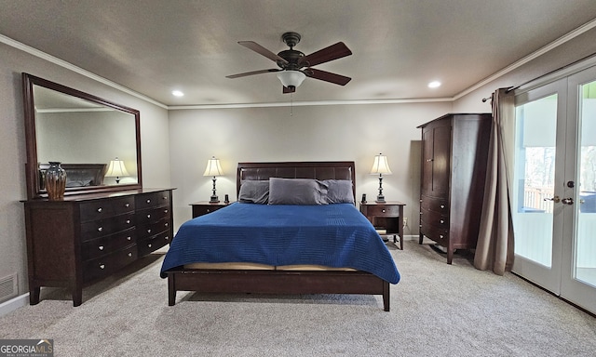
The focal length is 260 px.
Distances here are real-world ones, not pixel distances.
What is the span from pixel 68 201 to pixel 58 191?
293 millimetres

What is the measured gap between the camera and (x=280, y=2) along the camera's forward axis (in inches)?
73.4

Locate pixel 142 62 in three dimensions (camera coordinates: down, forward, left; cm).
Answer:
(-129, 291, 173)

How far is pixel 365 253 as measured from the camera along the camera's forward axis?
230cm

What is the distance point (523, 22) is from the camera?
2170mm

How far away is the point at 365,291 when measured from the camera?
2.32m

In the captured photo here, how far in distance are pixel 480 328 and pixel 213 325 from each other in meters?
2.12

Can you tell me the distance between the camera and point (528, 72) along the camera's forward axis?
2.88 m

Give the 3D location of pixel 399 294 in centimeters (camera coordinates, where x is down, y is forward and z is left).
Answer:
(117, 263, -103)

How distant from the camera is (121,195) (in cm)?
295

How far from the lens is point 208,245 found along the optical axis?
2371 mm

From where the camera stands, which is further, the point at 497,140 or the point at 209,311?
the point at 497,140

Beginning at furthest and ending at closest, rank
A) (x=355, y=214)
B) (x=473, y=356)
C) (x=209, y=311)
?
(x=355, y=214)
(x=209, y=311)
(x=473, y=356)

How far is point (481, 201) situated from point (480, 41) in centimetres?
195

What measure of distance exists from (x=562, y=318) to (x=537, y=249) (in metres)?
0.88

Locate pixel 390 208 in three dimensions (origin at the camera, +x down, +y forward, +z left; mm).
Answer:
(487, 4199, -1492)

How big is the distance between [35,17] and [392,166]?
15.4ft

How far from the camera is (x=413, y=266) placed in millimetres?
3393

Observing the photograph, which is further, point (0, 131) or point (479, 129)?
point (479, 129)

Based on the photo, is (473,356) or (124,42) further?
(124,42)

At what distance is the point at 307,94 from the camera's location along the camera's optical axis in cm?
423

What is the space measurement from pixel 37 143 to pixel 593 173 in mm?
5170

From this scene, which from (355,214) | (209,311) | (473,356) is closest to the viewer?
(473,356)
